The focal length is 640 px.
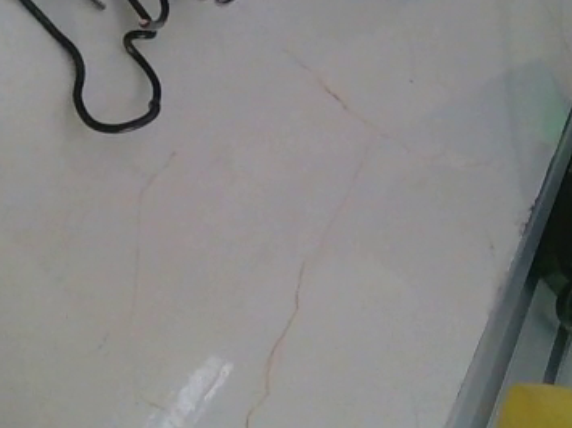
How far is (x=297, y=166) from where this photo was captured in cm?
23.8

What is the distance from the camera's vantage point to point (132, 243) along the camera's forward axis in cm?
18.6

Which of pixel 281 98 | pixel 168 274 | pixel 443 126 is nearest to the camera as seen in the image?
pixel 168 274

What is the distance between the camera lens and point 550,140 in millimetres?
371

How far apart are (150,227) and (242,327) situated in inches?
1.71

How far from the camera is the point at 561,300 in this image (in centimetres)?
32.1

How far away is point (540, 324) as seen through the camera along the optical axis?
31.1 centimetres

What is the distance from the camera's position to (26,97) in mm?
176

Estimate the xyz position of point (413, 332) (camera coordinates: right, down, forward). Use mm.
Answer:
(49, 45, 253)

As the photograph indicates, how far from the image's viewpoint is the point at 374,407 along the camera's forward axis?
229 mm

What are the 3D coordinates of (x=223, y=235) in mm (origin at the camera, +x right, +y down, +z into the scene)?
(-21, 7, 207)

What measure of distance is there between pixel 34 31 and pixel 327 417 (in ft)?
0.509

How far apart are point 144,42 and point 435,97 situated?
6.18 inches

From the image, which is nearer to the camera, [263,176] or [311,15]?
[263,176]

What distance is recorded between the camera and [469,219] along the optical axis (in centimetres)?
29.9

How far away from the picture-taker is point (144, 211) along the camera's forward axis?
191 millimetres

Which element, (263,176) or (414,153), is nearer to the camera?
(263,176)

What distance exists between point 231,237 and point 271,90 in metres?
0.064

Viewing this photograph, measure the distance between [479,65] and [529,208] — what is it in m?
0.080

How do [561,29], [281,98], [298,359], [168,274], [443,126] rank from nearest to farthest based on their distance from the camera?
[168,274] < [298,359] < [281,98] < [443,126] < [561,29]

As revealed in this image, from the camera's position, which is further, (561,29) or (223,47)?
(561,29)

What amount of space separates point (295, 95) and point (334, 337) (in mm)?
93

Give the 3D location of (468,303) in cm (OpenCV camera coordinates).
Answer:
(7.7, 3.8, 28.0)
